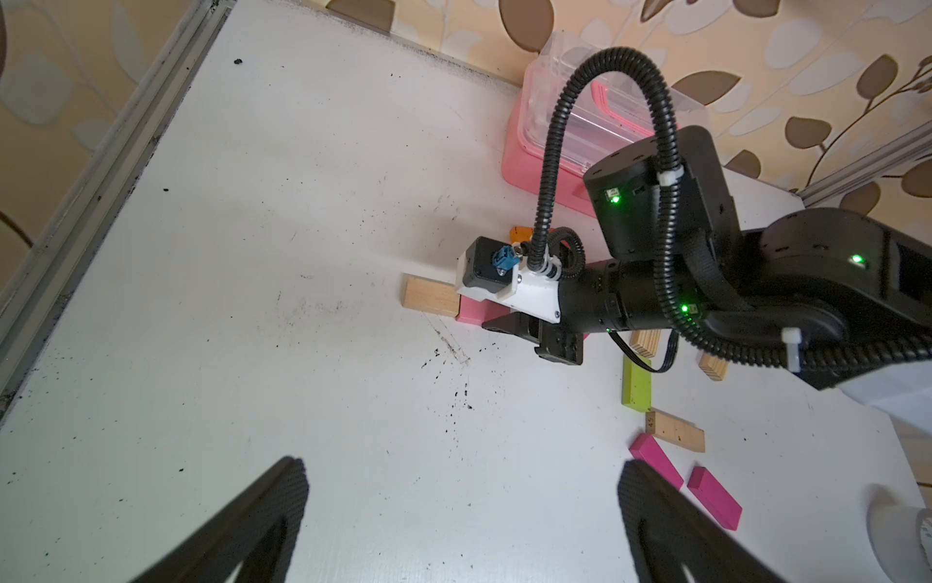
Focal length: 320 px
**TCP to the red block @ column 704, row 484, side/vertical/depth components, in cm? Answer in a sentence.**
In the tool frame, the red block @ column 704, row 484 is offset from the fingertips by 27.2 cm right, 26.3 cm down and 17.3 cm forward.

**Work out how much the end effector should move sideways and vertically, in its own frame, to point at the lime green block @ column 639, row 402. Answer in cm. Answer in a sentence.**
To line the gripper up with the lime green block @ column 639, row 402 in its own frame, it should move 20.6 cm right and 19.5 cm down.

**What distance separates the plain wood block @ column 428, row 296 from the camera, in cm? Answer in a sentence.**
The distance between the lens and the plain wood block @ column 428, row 296 is 34.4 cm.

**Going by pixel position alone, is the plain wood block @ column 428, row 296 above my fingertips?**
Yes.

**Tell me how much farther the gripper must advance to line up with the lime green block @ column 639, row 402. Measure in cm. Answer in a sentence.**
The forward offset of the lime green block @ column 639, row 402 from the gripper's fingertips along the approach axis is 22.4 cm.

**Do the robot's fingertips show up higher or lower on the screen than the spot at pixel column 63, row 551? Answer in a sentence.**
The robot's fingertips are higher in the frame.

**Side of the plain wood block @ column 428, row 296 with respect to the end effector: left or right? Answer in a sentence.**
For alignment with the plain wood block @ column 428, row 296, the direction of travel is left.

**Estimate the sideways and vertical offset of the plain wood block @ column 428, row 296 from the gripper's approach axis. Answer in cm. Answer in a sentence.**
The alignment correction needed for the plain wood block @ column 428, row 296 in the tool frame is 3.8 cm left and 7.3 cm down.

